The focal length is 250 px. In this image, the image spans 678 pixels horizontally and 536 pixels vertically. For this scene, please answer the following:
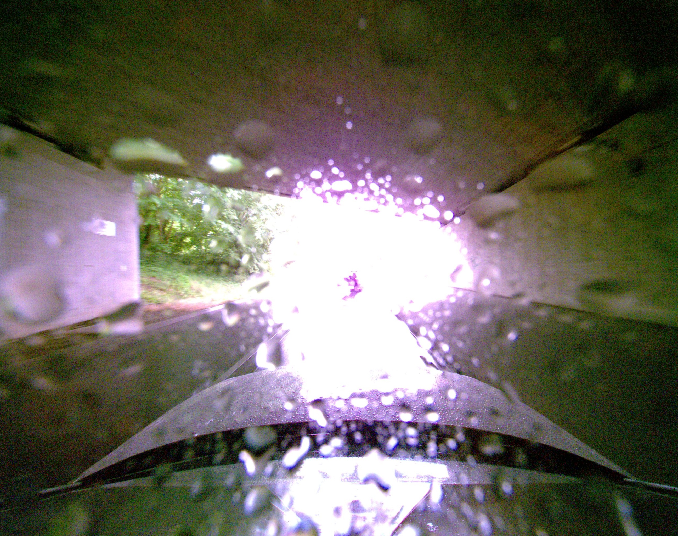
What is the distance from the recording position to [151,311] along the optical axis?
8.79m

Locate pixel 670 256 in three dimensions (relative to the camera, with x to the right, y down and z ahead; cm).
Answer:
(648, -20, 504)

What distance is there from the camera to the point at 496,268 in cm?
1092

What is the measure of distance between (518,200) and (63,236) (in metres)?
14.3

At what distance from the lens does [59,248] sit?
6.71 m

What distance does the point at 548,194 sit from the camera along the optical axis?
26.1ft

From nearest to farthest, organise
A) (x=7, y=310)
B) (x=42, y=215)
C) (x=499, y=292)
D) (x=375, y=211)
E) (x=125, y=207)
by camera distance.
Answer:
(x=7, y=310) < (x=42, y=215) < (x=125, y=207) < (x=499, y=292) < (x=375, y=211)

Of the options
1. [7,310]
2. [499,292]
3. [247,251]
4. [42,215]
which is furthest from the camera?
[247,251]

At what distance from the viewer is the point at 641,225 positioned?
5520mm

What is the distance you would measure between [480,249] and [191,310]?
1252 cm

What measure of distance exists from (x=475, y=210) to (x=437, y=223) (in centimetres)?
508

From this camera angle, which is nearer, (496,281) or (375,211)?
(496,281)

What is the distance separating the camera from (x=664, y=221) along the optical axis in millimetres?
5126

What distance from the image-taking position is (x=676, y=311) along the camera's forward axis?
4.97 meters

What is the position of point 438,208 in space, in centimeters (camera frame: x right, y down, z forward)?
(525, -315, 1408)

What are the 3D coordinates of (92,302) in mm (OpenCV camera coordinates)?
(-7401, 1062, 7482)

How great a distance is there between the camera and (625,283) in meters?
5.84

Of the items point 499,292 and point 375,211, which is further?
point 375,211

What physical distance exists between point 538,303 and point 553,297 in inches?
19.1

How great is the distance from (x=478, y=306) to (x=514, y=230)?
362 cm

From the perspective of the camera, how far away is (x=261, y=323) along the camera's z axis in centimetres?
715

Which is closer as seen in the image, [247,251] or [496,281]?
[496,281]

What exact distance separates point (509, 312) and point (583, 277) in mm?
2159
